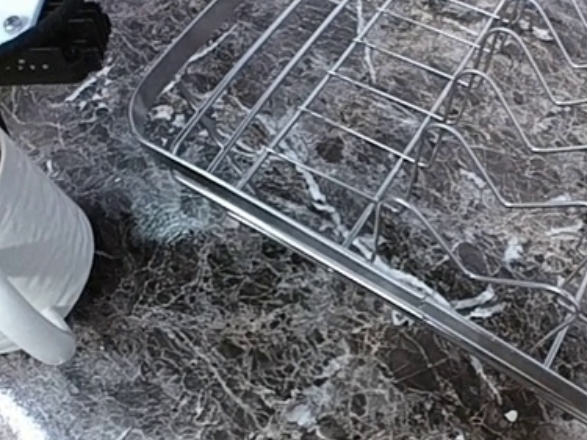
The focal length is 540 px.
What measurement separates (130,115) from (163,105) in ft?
0.072

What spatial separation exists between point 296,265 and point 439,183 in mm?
90

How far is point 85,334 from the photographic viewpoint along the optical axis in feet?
0.904

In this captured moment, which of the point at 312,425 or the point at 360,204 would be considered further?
the point at 360,204

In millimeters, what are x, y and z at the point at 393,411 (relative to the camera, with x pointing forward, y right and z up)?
(241, 48, -90)

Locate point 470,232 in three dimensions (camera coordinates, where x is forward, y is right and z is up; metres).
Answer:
(0.273, 0.093, -0.006)

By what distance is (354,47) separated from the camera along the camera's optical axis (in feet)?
1.093

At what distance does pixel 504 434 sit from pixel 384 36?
249 mm

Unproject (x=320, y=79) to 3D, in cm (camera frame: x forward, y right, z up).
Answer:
(32.6, 1.6, 8.7)

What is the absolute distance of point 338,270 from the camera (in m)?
0.271

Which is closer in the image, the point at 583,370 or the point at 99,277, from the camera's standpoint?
the point at 583,370

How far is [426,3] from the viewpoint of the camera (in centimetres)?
34.4

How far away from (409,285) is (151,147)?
6.71 inches

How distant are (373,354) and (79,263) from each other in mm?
157

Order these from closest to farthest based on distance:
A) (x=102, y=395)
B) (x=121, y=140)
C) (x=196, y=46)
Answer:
(x=102, y=395) → (x=121, y=140) → (x=196, y=46)

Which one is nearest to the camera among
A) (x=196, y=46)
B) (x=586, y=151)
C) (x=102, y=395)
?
(x=102, y=395)

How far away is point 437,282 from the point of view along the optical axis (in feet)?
0.867

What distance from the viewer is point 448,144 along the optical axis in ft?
0.972

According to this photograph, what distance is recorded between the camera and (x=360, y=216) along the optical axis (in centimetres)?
28.3

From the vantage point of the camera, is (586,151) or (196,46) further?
(196,46)

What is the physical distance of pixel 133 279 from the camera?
285mm

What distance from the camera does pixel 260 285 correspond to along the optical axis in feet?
0.901

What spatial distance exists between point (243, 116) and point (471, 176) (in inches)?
5.45
